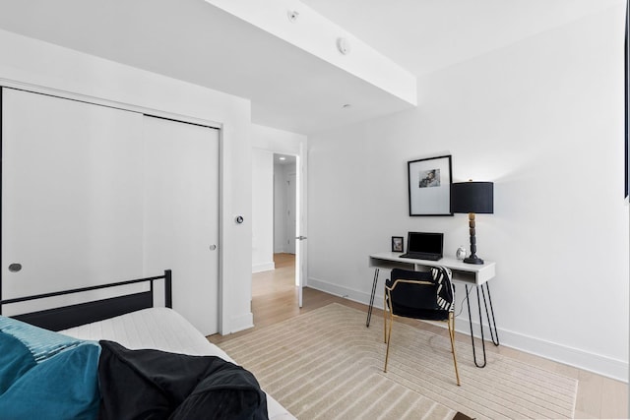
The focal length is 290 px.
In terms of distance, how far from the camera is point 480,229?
9.07 feet

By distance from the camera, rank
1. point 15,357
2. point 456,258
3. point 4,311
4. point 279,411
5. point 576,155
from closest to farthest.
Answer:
point 15,357
point 279,411
point 4,311
point 576,155
point 456,258

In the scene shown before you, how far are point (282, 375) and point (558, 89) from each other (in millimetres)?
3082

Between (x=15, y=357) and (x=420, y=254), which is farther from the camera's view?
(x=420, y=254)

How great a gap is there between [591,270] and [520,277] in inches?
18.3

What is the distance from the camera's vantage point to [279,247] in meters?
7.57

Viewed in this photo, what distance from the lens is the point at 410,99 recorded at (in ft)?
10.3

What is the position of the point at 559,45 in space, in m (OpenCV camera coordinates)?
(1.94, -1.30, 2.33)

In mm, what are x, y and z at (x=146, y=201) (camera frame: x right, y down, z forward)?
(-1414, -74, 2457)

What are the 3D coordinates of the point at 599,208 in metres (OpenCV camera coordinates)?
(2.10, -0.01, 2.16)

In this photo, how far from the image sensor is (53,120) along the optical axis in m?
2.01

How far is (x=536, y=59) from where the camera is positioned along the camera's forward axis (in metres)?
2.44

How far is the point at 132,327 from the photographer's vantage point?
162 cm

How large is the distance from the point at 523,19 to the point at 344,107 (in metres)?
1.67

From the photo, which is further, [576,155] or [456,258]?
[456,258]

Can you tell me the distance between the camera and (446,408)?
70.5 inches

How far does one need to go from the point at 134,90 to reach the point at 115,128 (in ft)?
1.12

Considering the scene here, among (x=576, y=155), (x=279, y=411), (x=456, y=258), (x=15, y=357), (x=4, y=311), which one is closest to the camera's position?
(x=15, y=357)

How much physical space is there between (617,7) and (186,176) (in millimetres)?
3558

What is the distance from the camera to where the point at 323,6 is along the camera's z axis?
6.77 ft

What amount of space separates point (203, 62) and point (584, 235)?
3213 millimetres

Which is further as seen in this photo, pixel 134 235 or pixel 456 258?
pixel 456 258

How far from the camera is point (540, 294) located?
244 centimetres
